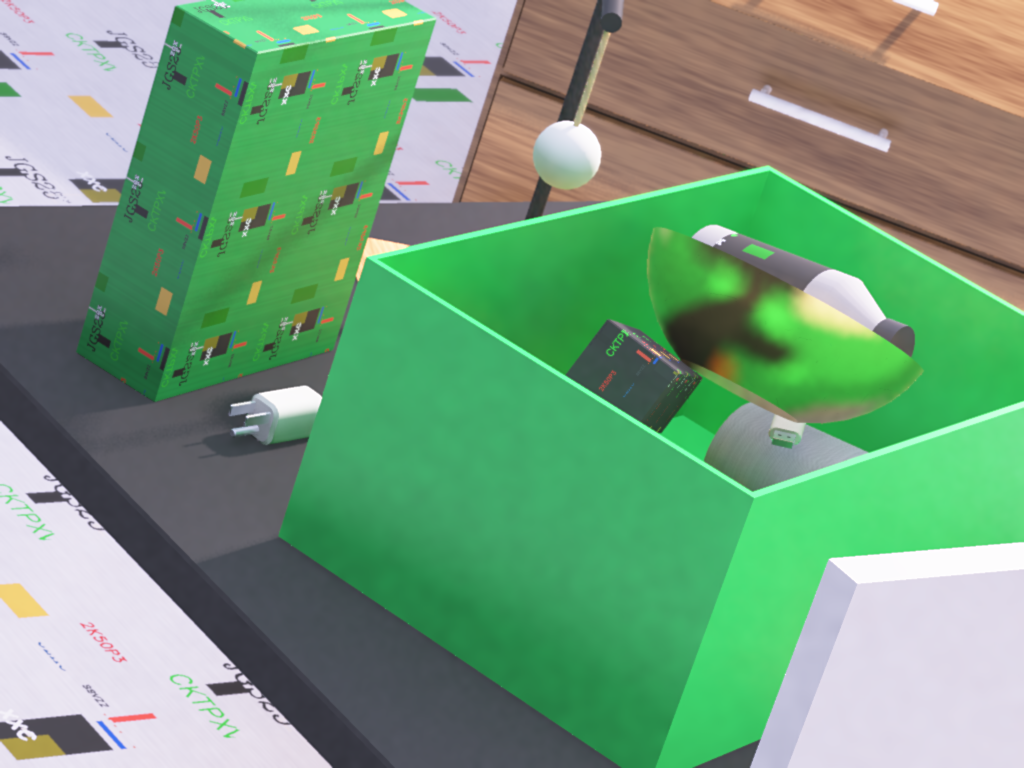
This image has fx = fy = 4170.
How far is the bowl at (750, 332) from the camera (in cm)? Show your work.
True size ≈ 14.6 cm
Edges: (648, 278), (885, 404)
Size in the image = sqrt((885 - 648)^2 + (404 - 278)^2) = 268 px
Distance from the camera = focal length * true size / size in the image = 4170 * 14.6 / 268 = 227.2 cm
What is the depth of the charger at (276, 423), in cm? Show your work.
True size ≈ 2.8 cm
Edges: (271, 392), (280, 441)
Size in the image = sqrt((280 - 271)^2 + (441 - 392)^2) = 50 px
Distance from the camera = focal length * true size / size in the image = 4170 * 2.8 / 50 = 233.5 cm
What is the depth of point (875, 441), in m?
2.445
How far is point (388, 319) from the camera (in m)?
2.163
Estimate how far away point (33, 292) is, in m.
2.416
